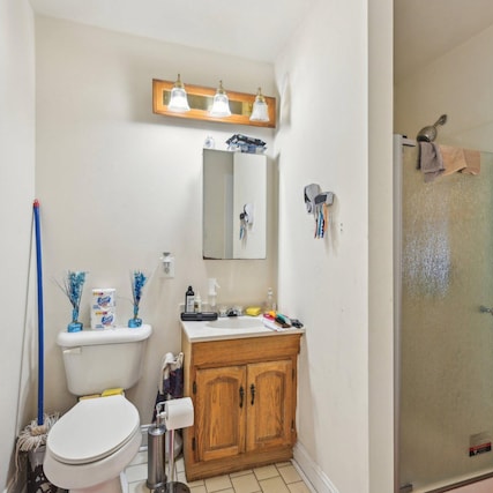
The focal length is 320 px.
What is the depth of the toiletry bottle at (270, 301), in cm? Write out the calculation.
Endpoints: (269, 287), (269, 311)
Real span ≈ 18.1 cm
Span in pixels = 311 - 287 = 24 px
Depth = focal length × real span / span in pixels = 320 × 18.1 / 24 = 241.3 cm
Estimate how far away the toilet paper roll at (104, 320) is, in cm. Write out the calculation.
Endpoints: (90, 319), (115, 319)
Real span ≈ 15.6 cm
Span in pixels = 115 - 90 = 25 px
Depth = focal length × real span / span in pixels = 320 × 15.6 / 25 = 199.7 cm
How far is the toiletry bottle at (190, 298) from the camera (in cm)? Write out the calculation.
Endpoints: (189, 285), (189, 312)
Real span ≈ 18.6 cm
Span in pixels = 312 - 285 = 27 px
Depth = focal length × real span / span in pixels = 320 × 18.6 / 27 = 220.4 cm
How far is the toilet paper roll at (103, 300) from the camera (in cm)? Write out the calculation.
Endpoints: (92, 298), (115, 298)
Real span ≈ 14.7 cm
Span in pixels = 115 - 92 = 23 px
Depth = focal length × real span / span in pixels = 320 × 14.7 / 23 = 204.5 cm
